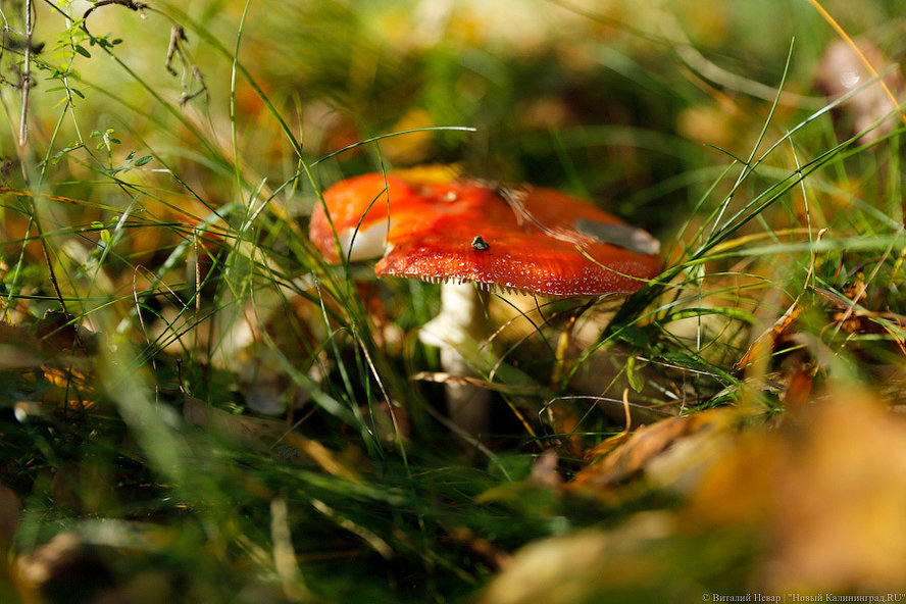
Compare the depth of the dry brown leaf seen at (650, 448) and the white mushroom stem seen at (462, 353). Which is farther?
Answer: the white mushroom stem
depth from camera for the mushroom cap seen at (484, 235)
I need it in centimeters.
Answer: approximately 21.4 cm
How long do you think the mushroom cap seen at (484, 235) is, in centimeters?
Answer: approximately 12.2 cm
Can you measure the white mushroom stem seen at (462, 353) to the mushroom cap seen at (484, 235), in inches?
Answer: approximately 2.0 in
